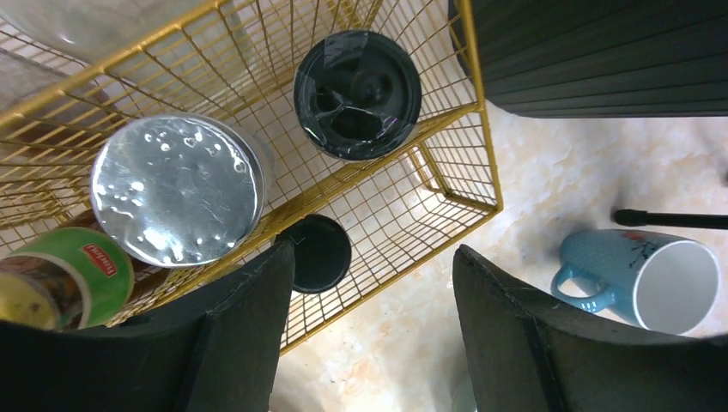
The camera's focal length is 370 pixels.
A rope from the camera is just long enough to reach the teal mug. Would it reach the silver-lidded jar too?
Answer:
yes
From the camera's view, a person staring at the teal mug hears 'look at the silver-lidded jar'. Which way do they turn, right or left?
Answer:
left
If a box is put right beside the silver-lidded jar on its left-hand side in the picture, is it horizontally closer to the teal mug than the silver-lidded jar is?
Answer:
no
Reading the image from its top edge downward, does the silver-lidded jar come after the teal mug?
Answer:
no
